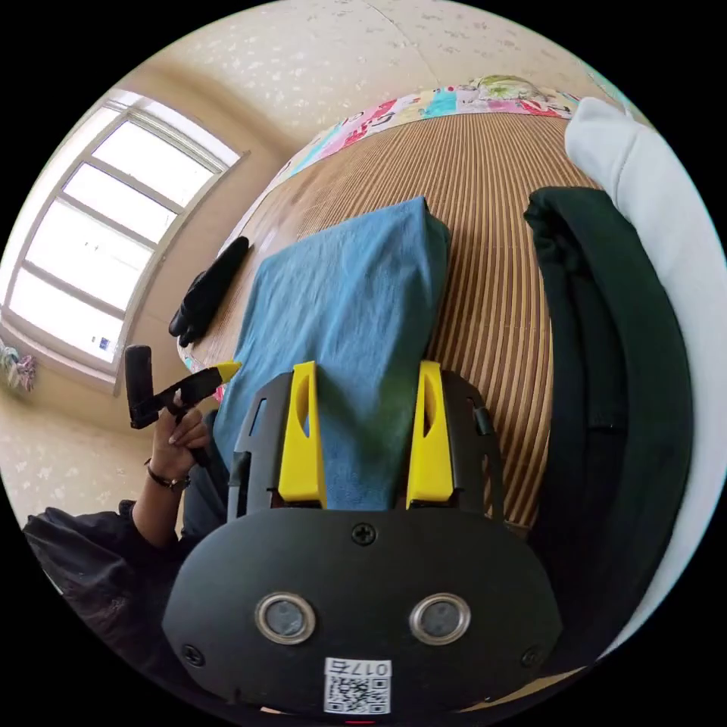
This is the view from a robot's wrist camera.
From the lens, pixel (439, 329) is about 13.9 cm away.
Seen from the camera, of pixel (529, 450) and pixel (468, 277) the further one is pixel (468, 277).
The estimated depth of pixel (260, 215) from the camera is 53.4 cm.
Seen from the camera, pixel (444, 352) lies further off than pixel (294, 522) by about 8.8 cm.
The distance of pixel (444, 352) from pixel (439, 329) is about 1.7 cm.
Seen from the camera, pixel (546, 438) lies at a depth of 8.5 cm.
